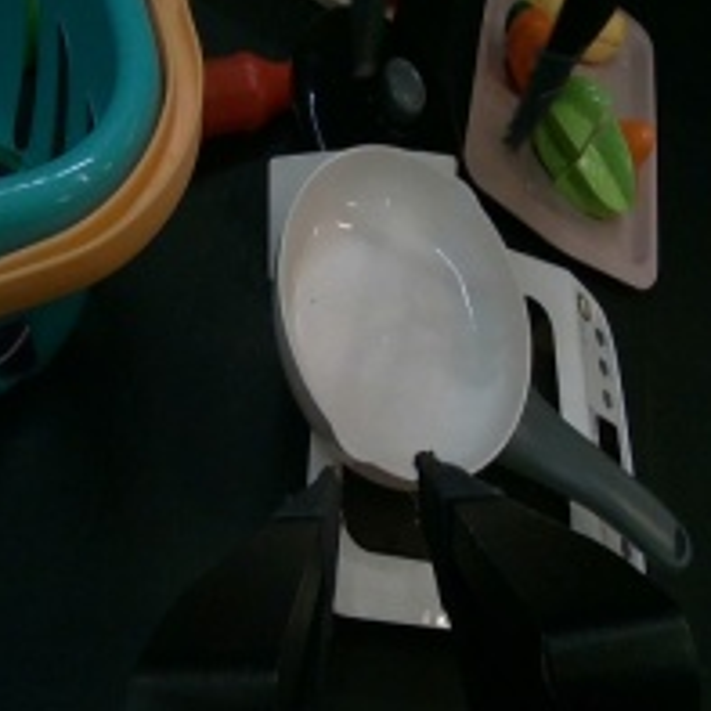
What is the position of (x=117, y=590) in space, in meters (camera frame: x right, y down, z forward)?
(-0.095, 0.070, 0.222)

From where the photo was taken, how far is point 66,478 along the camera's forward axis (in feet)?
0.755

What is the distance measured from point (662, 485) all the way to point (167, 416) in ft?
0.904

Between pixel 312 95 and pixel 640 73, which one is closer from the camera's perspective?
pixel 312 95

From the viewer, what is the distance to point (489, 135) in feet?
1.204

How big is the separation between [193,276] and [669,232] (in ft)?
1.077

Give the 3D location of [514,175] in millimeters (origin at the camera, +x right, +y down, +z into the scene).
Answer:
(101, -86, 362)

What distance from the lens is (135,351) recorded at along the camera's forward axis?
25.6 cm

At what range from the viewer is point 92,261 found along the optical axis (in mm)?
137

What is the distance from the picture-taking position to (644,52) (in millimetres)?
457

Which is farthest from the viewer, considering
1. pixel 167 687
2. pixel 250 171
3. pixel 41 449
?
pixel 250 171

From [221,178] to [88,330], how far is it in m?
0.090

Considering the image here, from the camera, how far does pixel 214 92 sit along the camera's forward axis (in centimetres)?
29.4

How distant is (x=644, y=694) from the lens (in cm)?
6.9

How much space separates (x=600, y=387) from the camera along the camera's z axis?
0.292 meters

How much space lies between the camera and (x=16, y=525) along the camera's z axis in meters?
0.219

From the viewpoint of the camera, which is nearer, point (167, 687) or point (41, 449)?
point (167, 687)

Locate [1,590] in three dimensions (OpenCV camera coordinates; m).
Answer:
(-0.133, 0.066, 0.211)

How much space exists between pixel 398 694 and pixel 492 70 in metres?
0.305

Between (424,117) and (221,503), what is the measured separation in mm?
202

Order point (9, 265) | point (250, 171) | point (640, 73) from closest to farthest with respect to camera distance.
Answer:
point (9, 265)
point (250, 171)
point (640, 73)

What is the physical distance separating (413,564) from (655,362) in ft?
0.715

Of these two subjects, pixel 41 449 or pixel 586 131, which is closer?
pixel 41 449
